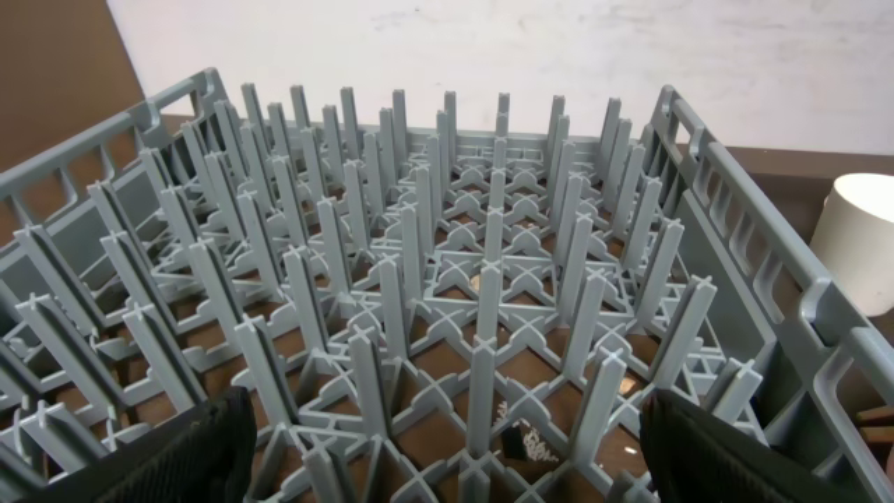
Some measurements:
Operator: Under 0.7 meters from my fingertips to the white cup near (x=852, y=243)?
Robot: yes
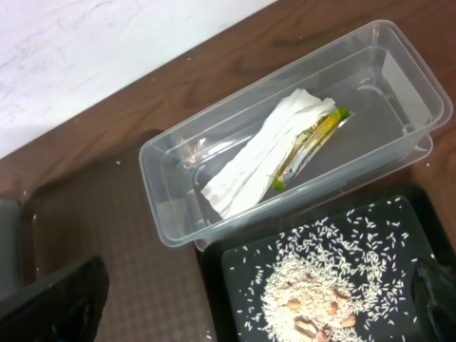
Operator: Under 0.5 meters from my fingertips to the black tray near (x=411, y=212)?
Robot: yes
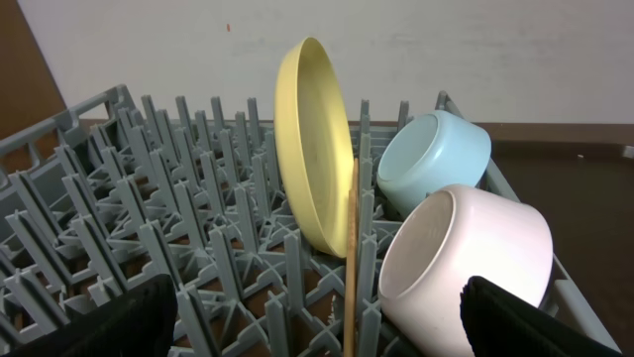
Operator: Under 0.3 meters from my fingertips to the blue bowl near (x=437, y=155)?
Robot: yes
